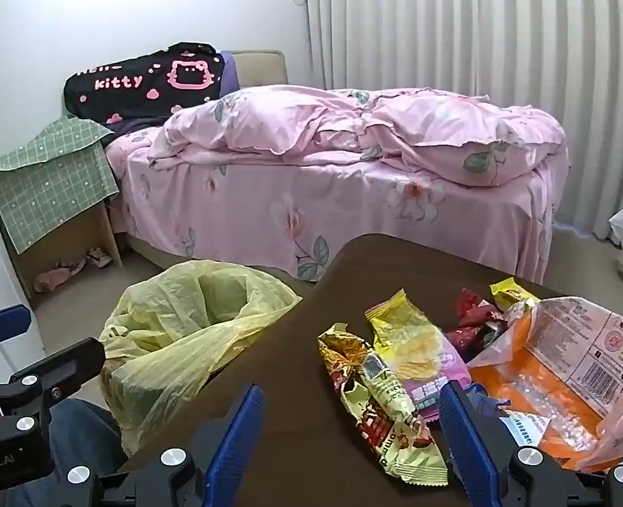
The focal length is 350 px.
Question: Compute the depth of point column 386, row 263 in camera coordinates.
A) 10.4 in
B) 29.4 in
C) 49.4 in
D) 17.4 in
Answer: D

Question: the depth at point column 178, row 370?
A) 2.5 in
B) 11.6 in
C) 5.4 in
D) 1.2 in
Answer: B

Question: Depth reading at point column 502, row 31?
A) 99.9 in
B) 63.5 in
Answer: B

